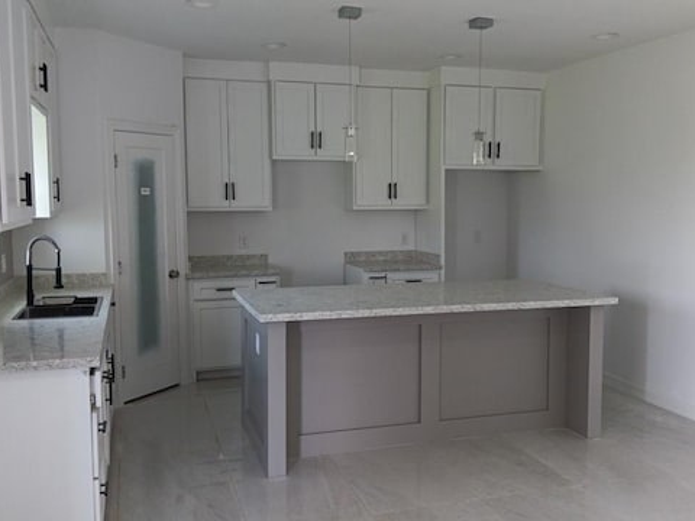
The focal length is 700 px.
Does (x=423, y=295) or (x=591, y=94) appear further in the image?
(x=591, y=94)

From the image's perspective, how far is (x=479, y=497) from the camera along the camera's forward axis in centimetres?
344

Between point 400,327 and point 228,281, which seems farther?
point 228,281

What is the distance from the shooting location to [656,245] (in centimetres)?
483

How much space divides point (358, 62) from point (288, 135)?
2.73 feet

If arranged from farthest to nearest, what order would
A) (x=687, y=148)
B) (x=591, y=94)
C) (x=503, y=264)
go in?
(x=503, y=264)
(x=591, y=94)
(x=687, y=148)

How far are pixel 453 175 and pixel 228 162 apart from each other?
221 cm

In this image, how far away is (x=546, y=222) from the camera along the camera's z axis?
6227 millimetres

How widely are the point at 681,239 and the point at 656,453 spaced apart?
1.49 metres

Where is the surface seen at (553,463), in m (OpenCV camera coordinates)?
(1.15, 1.13, 3.84)

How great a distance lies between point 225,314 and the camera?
5.65 metres

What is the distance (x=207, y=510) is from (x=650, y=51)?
4.13 meters

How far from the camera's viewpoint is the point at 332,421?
13.3ft

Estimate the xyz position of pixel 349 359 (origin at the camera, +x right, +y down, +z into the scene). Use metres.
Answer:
(0.01, 0.57, 4.02)

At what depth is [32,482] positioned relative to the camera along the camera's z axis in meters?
2.72

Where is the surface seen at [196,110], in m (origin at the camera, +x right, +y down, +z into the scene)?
(-1.21, -1.20, 5.64)

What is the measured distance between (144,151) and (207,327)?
147 centimetres

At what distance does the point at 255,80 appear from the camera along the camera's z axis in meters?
5.78

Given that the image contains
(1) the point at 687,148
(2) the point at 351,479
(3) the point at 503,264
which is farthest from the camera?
(3) the point at 503,264

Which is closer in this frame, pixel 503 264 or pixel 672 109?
pixel 672 109

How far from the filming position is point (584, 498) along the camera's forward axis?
3399mm

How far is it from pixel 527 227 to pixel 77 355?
4717 millimetres

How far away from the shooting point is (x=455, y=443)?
4168mm
